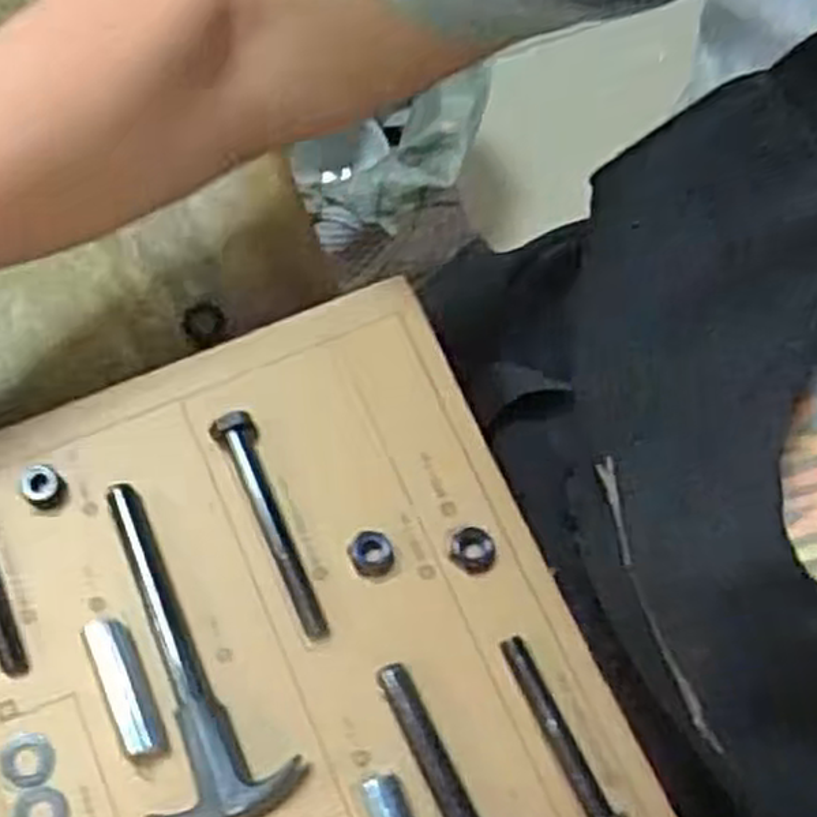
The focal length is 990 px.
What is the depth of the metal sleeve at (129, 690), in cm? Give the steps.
Opposite edges: (101, 617), (151, 758)
Actual size: about 5.5 cm
Size in pixels = sqrt((151 - 101)^2 + (758 - 617)^2) = 150 px
Distance = focal length * actual size / size in pixels = 990 * 5.5 / 150 = 36.3 cm
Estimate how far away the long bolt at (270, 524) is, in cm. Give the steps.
Opposite edges: (225, 414), (329, 633)
Actual size: about 9.2 cm
Size in pixels = sqrt((329 - 225)^2 + (633 - 414)^2) = 242 px
Distance = focal length * actual size / size in pixels = 990 * 9.2 / 242 = 37.6 cm
